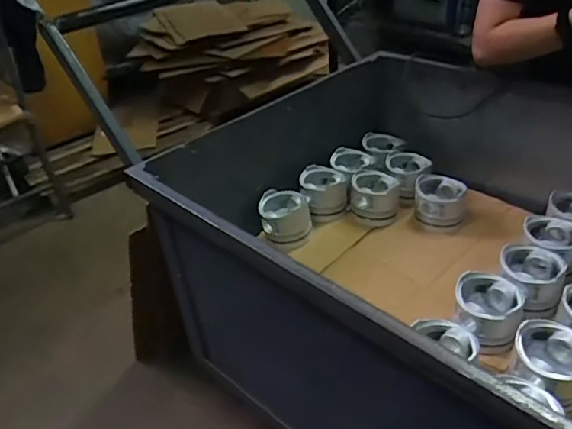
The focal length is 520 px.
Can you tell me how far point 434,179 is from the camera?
1.15 meters

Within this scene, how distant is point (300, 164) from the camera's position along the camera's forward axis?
4.458 feet

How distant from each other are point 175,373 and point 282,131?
2.264 feet

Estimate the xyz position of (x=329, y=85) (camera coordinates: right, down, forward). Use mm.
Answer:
(100, -298, 1209)

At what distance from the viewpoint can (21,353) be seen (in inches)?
59.55

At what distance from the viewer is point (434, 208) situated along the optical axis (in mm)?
1087

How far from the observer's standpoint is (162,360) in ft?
4.37

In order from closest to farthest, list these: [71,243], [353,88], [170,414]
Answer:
[353,88], [170,414], [71,243]

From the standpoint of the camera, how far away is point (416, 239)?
3.610 ft

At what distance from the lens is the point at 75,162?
7.440ft

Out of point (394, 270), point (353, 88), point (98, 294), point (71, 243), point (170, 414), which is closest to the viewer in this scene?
point (394, 270)

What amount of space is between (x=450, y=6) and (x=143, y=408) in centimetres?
226.1

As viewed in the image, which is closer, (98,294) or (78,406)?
(78,406)

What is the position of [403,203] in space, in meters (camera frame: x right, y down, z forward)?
(0.270, -0.025, 1.195)

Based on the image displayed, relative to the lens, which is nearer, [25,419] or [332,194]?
[332,194]

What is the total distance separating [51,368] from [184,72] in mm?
1502

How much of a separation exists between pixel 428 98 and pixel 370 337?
768 mm

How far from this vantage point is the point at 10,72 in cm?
176.1

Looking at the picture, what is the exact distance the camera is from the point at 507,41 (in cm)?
101.5

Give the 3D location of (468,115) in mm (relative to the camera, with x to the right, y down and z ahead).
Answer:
(422, -228, 1202)

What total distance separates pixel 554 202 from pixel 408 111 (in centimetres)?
37.7

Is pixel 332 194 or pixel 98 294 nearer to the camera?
pixel 332 194

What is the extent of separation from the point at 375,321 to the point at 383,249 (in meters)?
0.51
